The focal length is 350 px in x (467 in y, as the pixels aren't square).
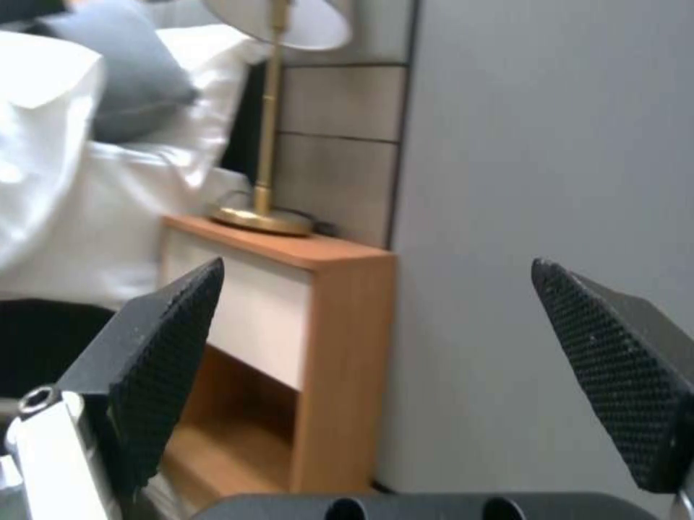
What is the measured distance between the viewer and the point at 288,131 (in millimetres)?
939

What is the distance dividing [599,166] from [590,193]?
1.38 inches

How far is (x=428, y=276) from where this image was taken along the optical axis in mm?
765

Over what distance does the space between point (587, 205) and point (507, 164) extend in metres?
0.143

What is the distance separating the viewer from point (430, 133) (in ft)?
2.435

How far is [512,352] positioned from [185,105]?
757 millimetres

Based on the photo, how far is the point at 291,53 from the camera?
0.913m

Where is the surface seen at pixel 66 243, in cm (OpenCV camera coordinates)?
(-45.4, -1.8, 56.8)

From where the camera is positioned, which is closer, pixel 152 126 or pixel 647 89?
pixel 647 89

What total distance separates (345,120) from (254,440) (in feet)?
1.989

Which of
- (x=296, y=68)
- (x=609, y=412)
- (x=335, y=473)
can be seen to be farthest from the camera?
(x=296, y=68)

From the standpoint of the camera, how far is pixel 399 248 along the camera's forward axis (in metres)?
0.798

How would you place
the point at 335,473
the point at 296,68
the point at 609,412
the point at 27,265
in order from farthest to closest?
the point at 296,68
the point at 335,473
the point at 27,265
the point at 609,412

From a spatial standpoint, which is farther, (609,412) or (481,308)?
(481,308)

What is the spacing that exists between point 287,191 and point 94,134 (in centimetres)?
43.4

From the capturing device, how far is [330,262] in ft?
1.786

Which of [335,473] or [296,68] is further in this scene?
[296,68]

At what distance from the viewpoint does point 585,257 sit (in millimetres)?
606

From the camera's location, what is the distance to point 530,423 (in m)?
0.672

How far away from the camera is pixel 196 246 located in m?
0.643

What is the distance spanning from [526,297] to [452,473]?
0.333 m

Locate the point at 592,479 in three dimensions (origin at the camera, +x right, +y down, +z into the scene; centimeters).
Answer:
(44.5, 29.8, 62.3)

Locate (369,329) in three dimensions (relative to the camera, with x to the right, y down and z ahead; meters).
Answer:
(0.047, 0.107, 0.706)
